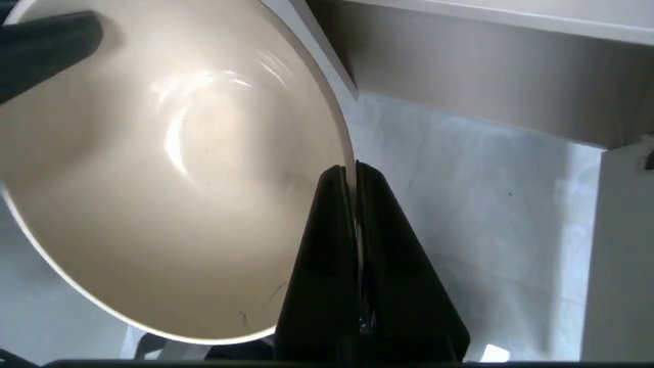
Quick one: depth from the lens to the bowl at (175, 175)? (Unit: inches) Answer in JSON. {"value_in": 7.1}
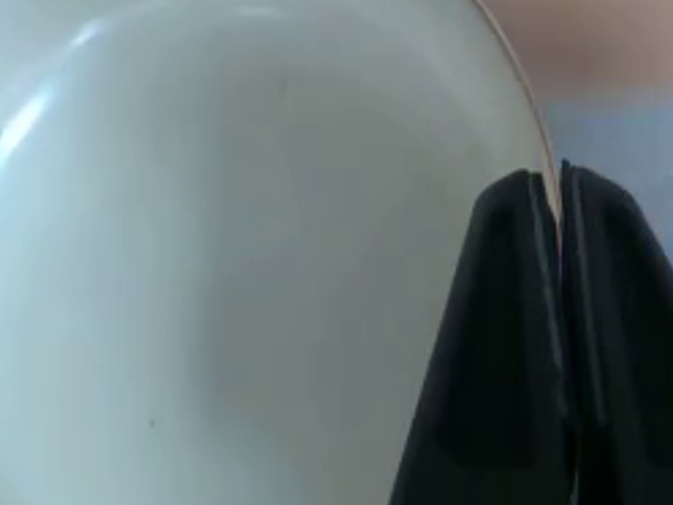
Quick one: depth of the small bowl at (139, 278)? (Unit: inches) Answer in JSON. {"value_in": 7.2}
